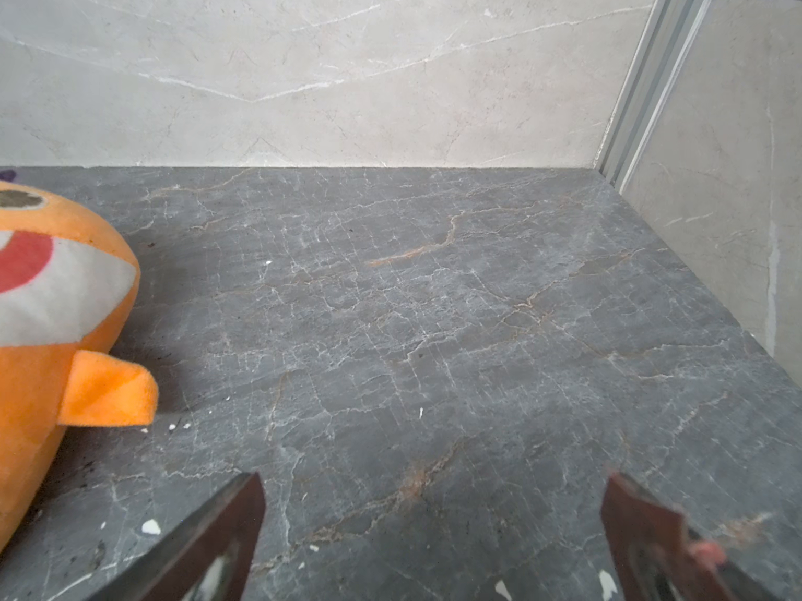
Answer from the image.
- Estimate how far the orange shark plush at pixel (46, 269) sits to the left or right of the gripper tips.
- 18.3 centimeters to the left.
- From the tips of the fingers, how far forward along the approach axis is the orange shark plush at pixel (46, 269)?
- 8.5 centimeters.
